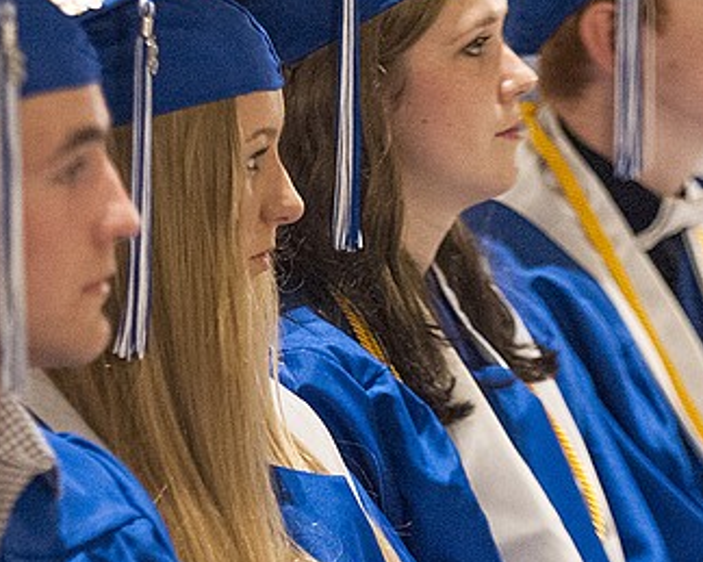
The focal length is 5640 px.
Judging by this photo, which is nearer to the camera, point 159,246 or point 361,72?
point 159,246

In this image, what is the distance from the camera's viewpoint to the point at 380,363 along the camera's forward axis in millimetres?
5684

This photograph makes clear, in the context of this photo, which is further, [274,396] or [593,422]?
[593,422]

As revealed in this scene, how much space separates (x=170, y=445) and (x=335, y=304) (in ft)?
3.45

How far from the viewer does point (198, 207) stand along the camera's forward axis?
488cm

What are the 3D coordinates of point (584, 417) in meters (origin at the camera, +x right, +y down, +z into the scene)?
(0.27, 0.16, 6.57)

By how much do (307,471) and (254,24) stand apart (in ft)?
1.36

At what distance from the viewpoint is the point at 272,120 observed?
5.04m

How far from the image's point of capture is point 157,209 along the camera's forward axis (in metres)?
4.88

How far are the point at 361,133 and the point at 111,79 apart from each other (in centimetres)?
99

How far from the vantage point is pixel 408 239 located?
19.8ft

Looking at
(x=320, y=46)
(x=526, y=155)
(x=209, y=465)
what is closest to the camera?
(x=209, y=465)

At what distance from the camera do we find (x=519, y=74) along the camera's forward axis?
6089mm

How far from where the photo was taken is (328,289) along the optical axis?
5.84 m

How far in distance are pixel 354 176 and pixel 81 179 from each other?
160cm

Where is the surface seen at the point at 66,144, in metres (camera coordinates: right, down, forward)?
(-0.21, -0.10, 4.07)

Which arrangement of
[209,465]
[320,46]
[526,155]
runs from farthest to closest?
[526,155] → [320,46] → [209,465]

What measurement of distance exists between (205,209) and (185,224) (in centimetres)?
2

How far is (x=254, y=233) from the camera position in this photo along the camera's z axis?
197 inches

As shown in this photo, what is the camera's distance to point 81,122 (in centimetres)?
410

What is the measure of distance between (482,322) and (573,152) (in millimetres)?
893

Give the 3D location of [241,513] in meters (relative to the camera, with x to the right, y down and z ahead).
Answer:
(-0.09, 0.20, 4.78)

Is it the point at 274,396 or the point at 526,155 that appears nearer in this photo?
the point at 274,396
